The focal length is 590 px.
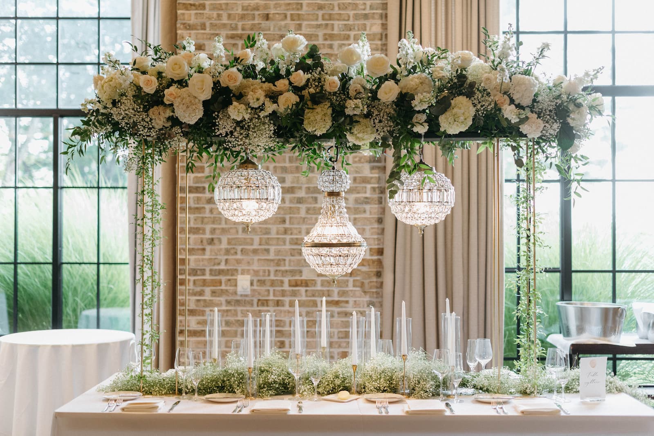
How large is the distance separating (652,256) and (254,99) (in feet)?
10.6

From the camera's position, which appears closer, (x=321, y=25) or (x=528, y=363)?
(x=528, y=363)

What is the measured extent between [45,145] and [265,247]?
6.47ft

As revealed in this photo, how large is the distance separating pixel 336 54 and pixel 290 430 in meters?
2.44

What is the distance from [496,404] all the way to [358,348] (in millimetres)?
553

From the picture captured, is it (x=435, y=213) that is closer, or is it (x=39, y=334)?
(x=435, y=213)

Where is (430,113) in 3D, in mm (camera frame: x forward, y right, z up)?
(2213, 390, 395)

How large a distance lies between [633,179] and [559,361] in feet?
8.06

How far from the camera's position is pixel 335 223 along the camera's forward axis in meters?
2.27

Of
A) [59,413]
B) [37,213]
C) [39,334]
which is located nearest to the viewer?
[59,413]

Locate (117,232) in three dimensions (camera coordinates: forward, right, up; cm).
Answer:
(436, -156, -11)

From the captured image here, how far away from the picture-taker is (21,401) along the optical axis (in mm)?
3139

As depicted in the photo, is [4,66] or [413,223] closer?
[413,223]

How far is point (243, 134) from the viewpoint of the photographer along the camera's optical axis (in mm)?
2205

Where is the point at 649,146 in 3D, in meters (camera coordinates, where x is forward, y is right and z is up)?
(4.07, 2.24, 0.50)

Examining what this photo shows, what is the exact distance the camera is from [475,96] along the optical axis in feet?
7.06

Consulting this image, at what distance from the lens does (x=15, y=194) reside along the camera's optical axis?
14.4 ft

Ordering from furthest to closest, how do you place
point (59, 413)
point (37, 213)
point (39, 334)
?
point (37, 213)
point (39, 334)
point (59, 413)

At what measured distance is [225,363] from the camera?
2.31 metres

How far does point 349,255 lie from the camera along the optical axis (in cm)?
223

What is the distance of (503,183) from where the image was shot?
3422 millimetres

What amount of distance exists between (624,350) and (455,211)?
4.11 ft

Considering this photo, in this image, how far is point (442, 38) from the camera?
3734 millimetres
